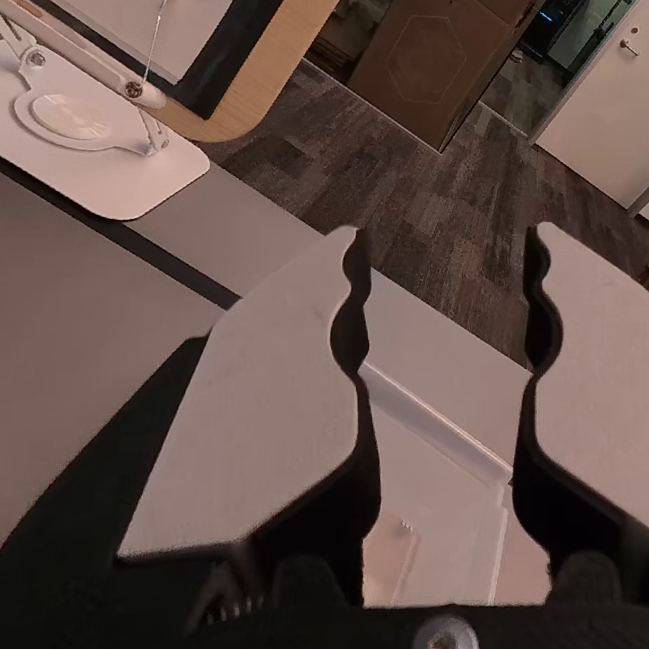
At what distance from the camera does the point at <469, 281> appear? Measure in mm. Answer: Around 2125 millimetres.
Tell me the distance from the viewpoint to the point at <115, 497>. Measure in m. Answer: Looks like 0.078 metres.
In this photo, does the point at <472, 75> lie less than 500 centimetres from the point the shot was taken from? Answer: Yes.
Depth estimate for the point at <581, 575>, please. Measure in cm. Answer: 5.7 centimetres from the camera.
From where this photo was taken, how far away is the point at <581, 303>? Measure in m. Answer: The point at <581, 303> sits about 0.092 metres away.
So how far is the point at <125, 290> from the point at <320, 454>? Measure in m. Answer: Looks like 0.447 metres.
